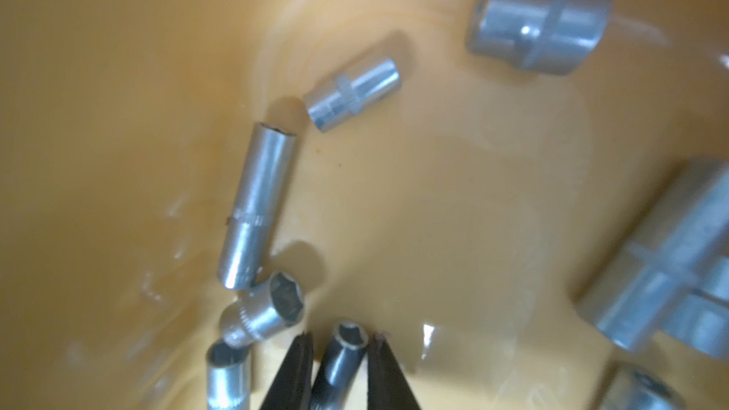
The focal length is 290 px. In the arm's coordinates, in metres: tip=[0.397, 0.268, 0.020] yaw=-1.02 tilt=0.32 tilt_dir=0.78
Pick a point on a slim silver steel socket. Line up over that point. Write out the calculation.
Slim silver steel socket: pixel (338, 372)
Spot straight below the gripper: (339, 350)
Offset right in the image: about 0.000 m
Offset up in the image: about -0.002 m
Image right, in the arm's axes = (cos(yaw), sin(yaw)) = (cos(-1.02), sin(-1.02)) = (0.523, -0.852)
Image up, in the arm's axes = (-sin(yaw), cos(yaw)) = (0.852, 0.523)
Move = offset right * image right + offset up * image up = 0.000 * (0.523, -0.852) + (-0.002) * (0.852, 0.523) = (-0.002, -0.001) m
Target = tip + move = (0.397, 0.268) + (-0.002, -0.001) = (0.395, 0.267) m
Length of the move = sqrt((-0.002)^2 + (-0.001)^2) = 0.002 m
Already lined up (within 0.02 m)? 0.002 < 0.02, so yes
